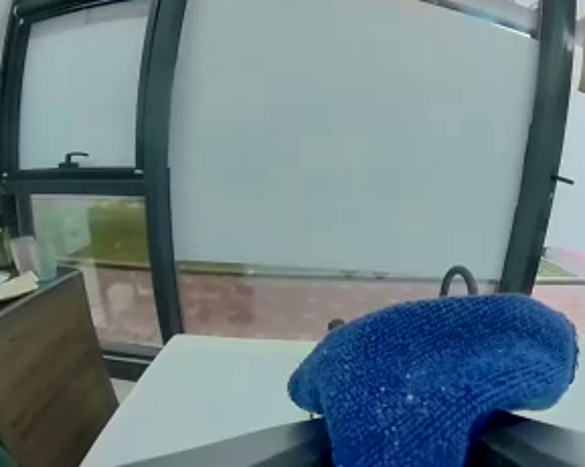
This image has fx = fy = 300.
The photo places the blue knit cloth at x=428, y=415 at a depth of 65 millimeters.
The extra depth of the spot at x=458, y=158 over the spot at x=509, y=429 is 1090 millimeters.
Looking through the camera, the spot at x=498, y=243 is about 1200 millimeters away.
